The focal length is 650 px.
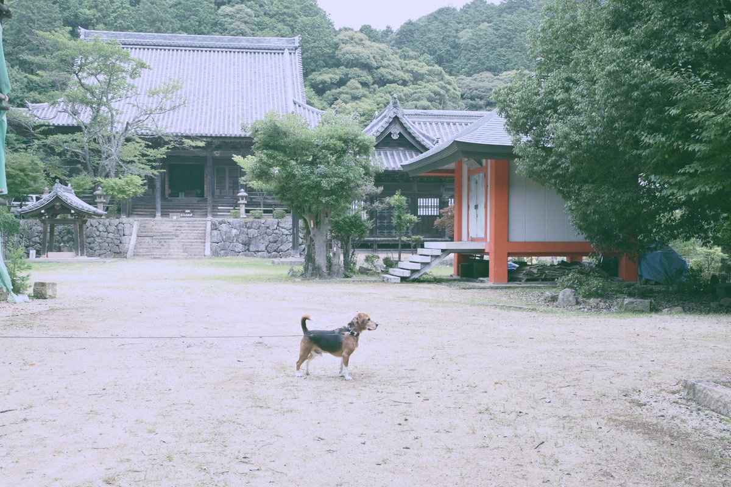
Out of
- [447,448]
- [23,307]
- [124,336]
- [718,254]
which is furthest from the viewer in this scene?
[718,254]

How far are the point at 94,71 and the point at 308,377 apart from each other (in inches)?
928

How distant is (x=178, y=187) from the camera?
32250 millimetres

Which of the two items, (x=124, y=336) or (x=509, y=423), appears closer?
(x=509, y=423)

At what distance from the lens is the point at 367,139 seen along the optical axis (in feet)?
53.4

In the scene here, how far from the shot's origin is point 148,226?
27.3 metres

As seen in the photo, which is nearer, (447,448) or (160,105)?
(447,448)

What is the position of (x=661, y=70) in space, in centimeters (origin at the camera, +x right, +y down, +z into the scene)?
(407, -238, 893)

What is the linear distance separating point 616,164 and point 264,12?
4394cm

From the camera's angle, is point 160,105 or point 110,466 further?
point 160,105

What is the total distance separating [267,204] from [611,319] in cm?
2205

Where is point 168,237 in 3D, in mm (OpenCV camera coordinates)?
(-8121, -238, 26766)

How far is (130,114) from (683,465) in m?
31.0

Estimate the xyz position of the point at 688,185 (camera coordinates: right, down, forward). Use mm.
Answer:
(4210, -750, 8461)

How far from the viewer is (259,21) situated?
48.6 m

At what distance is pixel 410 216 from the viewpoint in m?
19.7

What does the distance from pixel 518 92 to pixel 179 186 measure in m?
23.3

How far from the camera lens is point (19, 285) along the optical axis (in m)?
11.7

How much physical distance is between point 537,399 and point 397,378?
1.21m

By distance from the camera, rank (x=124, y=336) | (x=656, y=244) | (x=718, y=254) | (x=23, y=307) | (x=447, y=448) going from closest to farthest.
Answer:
(x=447, y=448) → (x=124, y=336) → (x=23, y=307) → (x=656, y=244) → (x=718, y=254)

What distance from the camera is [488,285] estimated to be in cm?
1541

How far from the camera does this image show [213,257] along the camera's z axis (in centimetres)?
2552

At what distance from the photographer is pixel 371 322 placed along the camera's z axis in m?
5.35
